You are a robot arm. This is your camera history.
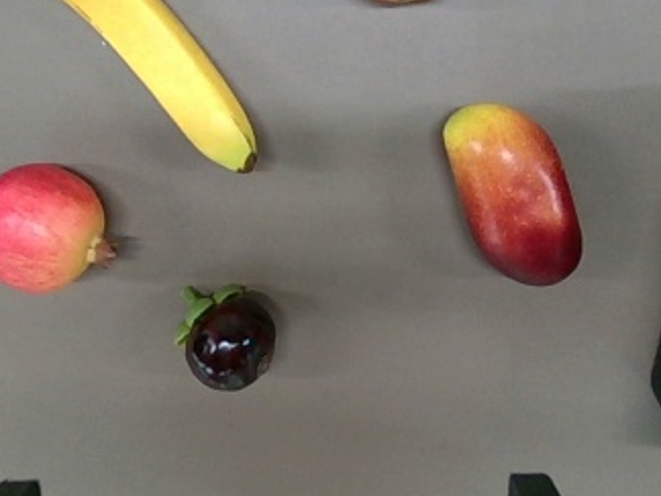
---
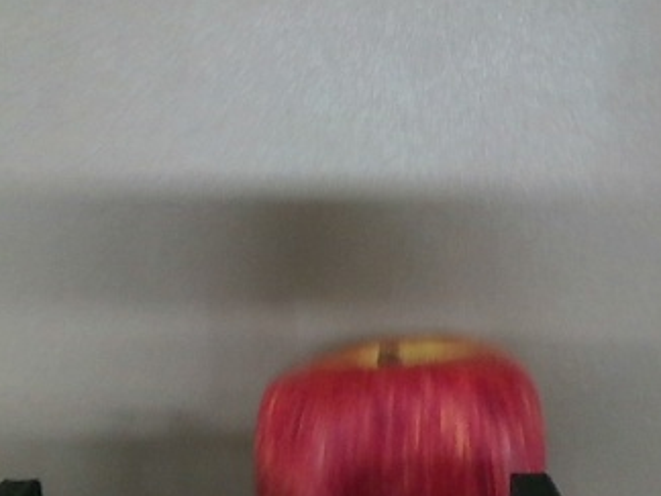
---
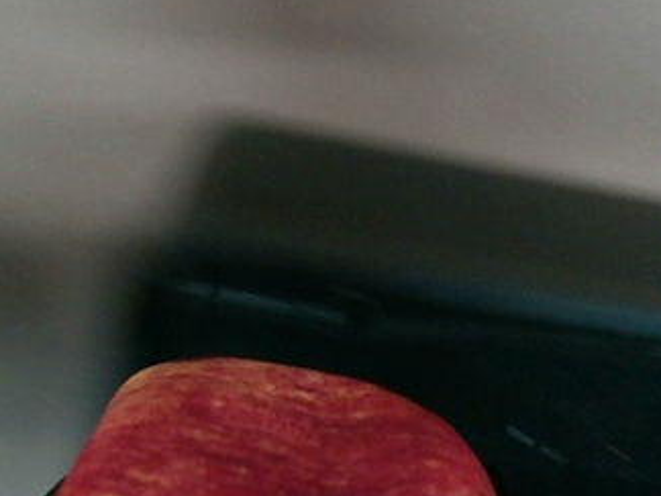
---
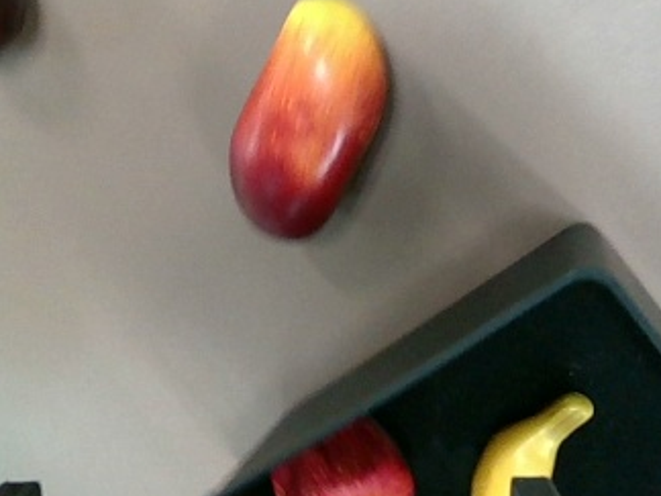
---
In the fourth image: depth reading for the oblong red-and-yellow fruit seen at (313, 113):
0.358 m
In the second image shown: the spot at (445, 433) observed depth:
0.160 m
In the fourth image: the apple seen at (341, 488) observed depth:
0.414 m
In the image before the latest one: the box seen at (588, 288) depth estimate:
0.242 m
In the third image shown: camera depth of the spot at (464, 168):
0.258 m
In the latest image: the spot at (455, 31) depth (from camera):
0.382 m
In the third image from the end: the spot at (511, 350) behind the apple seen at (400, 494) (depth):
0.049 m
